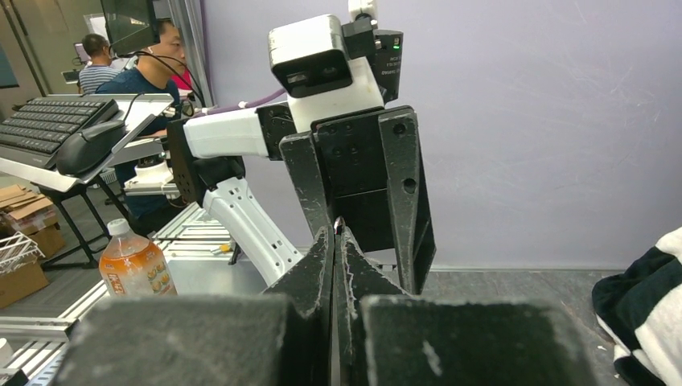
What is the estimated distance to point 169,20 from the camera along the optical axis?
644 mm

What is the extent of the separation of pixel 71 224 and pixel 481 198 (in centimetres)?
272.0

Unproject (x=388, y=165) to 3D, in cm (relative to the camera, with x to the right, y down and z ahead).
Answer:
(2.8, -1.7, 20.2)

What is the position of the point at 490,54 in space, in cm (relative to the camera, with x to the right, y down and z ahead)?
(26.8, -24.8, 61.3)

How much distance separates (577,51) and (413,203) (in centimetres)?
59.2

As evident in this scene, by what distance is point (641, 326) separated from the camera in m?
0.465

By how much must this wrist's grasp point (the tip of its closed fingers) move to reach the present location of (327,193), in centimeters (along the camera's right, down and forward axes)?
(-0.6, -1.7, 6.7)

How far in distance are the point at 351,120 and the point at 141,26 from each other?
0.507 meters

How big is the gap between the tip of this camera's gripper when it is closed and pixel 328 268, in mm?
53

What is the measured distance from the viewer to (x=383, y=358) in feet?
0.101

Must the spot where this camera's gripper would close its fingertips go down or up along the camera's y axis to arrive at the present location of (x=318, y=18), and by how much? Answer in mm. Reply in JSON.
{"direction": "up", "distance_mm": 111}

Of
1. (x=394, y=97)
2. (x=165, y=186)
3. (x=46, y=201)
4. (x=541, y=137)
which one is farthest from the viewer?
(x=46, y=201)

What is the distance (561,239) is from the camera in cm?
73.2

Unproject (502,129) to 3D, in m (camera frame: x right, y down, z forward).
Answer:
(0.312, -0.123, 0.662)

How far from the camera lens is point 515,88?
0.629 meters

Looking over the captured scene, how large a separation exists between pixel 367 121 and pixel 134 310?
0.187 meters

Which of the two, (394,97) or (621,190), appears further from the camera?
(621,190)

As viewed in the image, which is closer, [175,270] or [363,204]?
[363,204]

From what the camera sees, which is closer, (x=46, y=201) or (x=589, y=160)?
(x=589, y=160)

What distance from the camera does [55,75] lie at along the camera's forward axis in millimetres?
3774

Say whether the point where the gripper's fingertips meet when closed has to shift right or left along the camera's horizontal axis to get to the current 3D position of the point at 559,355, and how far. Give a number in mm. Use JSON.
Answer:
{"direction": "right", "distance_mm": 21}

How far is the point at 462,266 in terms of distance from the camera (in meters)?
0.776

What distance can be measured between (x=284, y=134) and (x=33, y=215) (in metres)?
2.840

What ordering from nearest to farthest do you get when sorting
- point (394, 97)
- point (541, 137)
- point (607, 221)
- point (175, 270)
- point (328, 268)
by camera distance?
point (328, 268)
point (394, 97)
point (541, 137)
point (607, 221)
point (175, 270)

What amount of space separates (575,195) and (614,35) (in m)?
0.292

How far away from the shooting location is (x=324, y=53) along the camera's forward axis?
0.177 m

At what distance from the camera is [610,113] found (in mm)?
622
